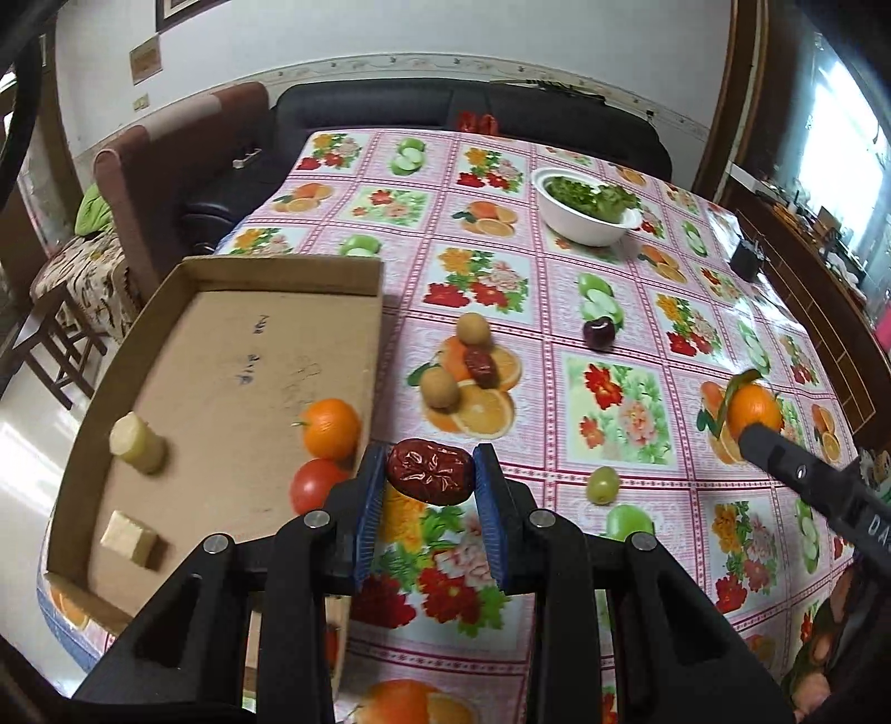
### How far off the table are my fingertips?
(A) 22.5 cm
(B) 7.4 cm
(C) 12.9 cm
(B) 7.4 cm

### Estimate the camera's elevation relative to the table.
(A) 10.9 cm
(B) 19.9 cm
(B) 19.9 cm

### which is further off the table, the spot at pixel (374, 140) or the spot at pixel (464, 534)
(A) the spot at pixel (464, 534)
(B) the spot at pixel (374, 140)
(B) the spot at pixel (374, 140)

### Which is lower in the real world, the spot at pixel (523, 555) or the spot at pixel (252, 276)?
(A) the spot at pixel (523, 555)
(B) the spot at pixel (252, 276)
(B) the spot at pixel (252, 276)

